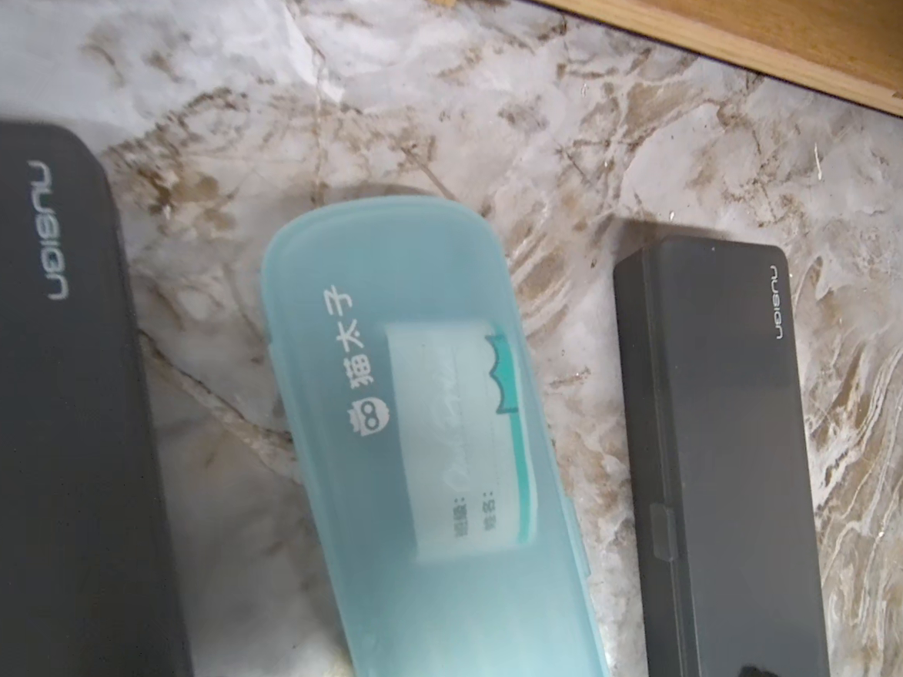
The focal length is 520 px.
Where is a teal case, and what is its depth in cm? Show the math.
Location: (445, 517)
Edge pixels: (328, 570), (571, 505)
Apparent span = √((571 - 328)² + (570 - 505)²) = 252 px
Actual span ≈ 7.5 cm
Distance = focal length × actual span / apparent span = 520 × 7.5 / 252 = 15.5 cm
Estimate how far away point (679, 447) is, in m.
0.177
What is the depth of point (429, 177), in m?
0.173
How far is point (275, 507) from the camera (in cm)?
14.5
